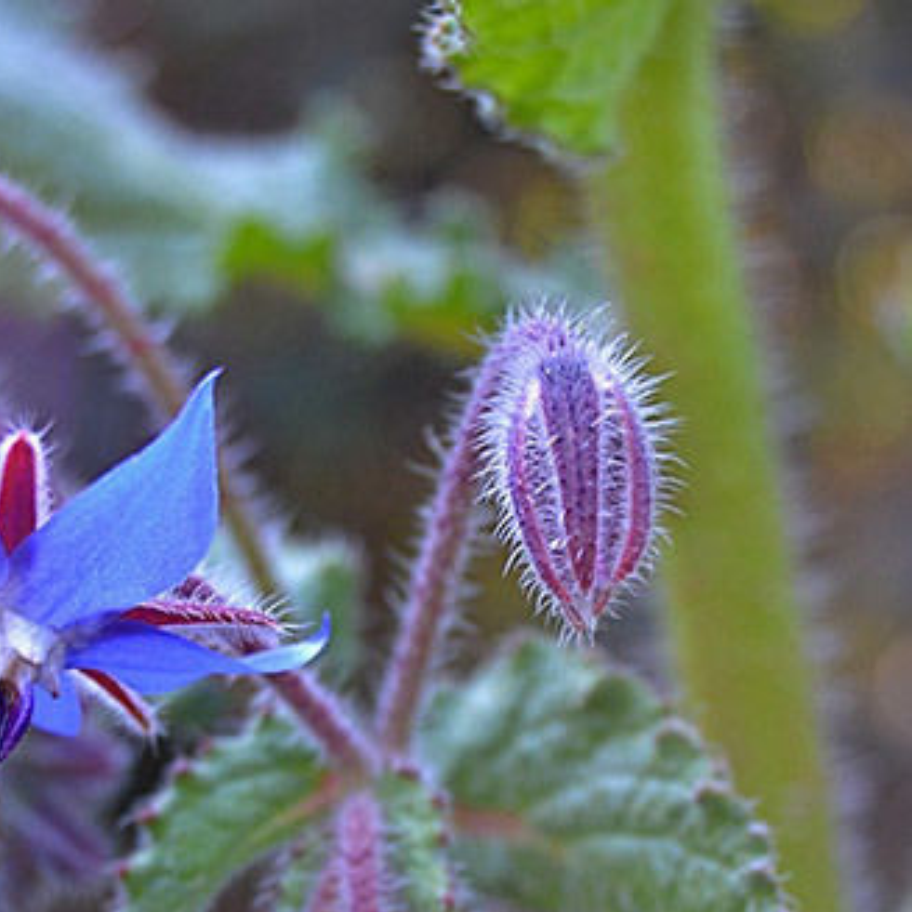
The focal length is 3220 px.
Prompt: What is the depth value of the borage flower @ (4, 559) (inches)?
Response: Around 5.3 inches.

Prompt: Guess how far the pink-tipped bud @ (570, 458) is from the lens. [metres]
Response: Around 0.135 metres.

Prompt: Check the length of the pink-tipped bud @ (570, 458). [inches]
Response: Around 0.5 inches.

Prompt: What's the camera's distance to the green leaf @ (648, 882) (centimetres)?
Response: Around 15.9 centimetres.

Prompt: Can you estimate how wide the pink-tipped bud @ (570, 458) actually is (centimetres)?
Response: Around 0.7 centimetres.

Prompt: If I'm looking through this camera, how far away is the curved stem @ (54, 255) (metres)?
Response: Around 0.163 metres.

